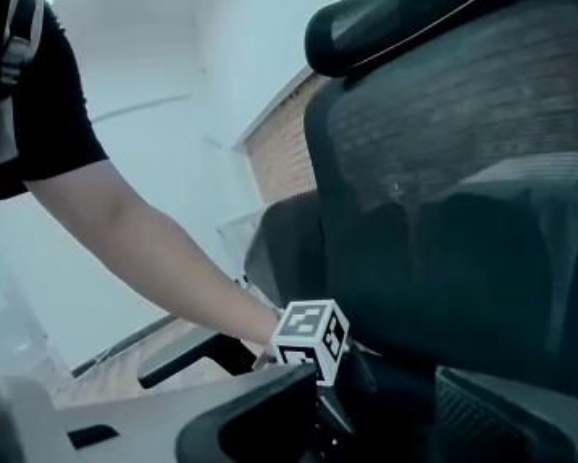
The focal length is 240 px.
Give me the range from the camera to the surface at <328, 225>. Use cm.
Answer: about 42.7 cm
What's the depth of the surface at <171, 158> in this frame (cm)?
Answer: about 229.2 cm
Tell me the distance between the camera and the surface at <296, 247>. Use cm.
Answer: about 51.7 cm
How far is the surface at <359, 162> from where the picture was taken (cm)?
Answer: about 35.4 cm
